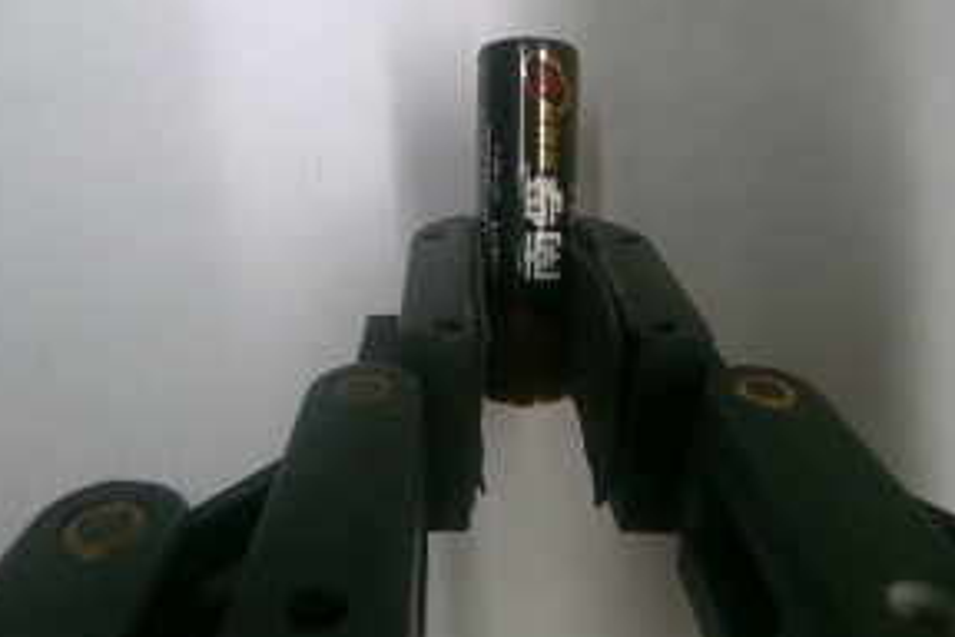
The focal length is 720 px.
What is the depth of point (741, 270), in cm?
13.2
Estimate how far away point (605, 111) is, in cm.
12.8
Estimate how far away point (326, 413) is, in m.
0.067
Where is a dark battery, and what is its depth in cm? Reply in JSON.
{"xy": [528, 68], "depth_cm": 8.0}
